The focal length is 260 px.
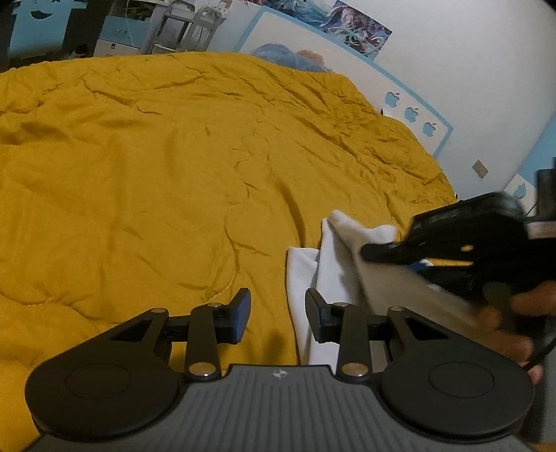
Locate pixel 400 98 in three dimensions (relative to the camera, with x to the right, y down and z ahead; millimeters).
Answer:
(798, -883, 1384)

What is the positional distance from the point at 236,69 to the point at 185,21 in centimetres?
84.6

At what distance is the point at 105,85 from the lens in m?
0.324

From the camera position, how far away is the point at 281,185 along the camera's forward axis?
351 millimetres

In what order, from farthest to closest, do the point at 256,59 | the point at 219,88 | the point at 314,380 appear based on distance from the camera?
the point at 256,59 > the point at 219,88 > the point at 314,380

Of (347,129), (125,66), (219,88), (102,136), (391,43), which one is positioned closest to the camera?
(102,136)

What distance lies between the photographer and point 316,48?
4.330 ft

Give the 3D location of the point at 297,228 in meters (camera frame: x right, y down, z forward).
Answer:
(0.023, -0.006, 0.308)

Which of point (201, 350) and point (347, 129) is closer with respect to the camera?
point (201, 350)

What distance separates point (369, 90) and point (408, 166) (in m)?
0.682

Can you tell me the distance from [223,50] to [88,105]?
1.566 meters

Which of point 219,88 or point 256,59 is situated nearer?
point 219,88

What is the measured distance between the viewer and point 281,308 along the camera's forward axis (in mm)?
206

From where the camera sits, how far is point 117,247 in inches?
6.35

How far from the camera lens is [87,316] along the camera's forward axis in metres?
0.118

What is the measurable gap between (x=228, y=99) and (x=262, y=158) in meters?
0.306

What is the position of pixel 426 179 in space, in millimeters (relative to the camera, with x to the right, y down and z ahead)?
(715, -257, 1077)

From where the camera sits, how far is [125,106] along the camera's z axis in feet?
0.983

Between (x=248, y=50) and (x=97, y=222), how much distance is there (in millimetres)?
1686

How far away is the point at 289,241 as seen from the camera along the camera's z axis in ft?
0.901

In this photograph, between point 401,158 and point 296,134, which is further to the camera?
point 401,158

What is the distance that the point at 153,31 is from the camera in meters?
1.053

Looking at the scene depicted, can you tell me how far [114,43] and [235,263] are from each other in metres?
1.846
